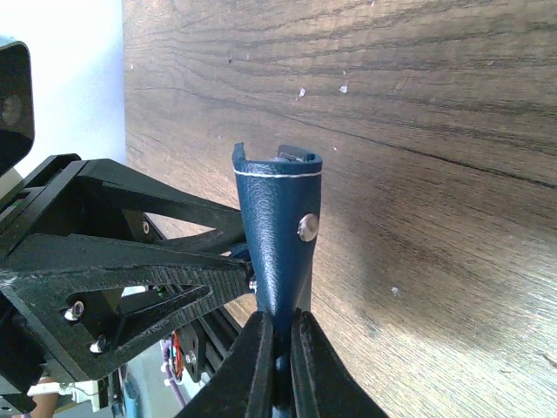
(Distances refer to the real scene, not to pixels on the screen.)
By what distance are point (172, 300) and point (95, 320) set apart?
1.17 inches

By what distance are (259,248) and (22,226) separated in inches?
3.67

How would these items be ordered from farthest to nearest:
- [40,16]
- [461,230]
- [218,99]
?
[40,16], [218,99], [461,230]

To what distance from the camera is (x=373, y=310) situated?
17.1 cm

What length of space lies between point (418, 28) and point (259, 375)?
0.141m

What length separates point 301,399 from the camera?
59 mm

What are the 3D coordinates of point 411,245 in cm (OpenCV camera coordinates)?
(5.9, 1.6, 14.9)

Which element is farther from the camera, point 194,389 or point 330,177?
point 194,389

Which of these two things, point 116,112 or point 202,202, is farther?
point 116,112

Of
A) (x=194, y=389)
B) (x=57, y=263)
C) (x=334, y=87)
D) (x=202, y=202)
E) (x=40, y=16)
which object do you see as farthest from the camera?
(x=40, y=16)

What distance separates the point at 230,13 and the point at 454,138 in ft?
0.661

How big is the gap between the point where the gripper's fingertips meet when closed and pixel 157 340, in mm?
70

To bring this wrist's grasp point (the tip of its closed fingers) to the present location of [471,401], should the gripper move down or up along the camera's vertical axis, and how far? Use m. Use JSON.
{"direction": "down", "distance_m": 0.042}

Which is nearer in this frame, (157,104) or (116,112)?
(157,104)

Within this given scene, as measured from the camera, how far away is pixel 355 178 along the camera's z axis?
0.564 feet

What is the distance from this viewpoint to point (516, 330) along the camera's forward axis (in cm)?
11.9

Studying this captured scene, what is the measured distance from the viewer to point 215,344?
34.0cm

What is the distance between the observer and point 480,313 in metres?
0.128

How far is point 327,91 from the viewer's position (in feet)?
0.593

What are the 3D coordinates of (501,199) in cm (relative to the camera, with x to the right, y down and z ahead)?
(7.9, -0.3, 11.8)

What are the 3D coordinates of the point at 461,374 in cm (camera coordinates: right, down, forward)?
(7.5, 6.7, 13.6)

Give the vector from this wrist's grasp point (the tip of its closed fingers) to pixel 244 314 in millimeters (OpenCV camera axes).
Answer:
(-28, 55, 190)

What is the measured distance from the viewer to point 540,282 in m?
0.111

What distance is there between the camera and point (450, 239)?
13.5 centimetres

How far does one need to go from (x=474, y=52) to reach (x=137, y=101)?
471 millimetres

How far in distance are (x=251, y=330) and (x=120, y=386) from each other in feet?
2.719

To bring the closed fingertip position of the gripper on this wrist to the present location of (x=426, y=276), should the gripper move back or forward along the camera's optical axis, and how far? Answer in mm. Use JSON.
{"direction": "forward", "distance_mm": 50}
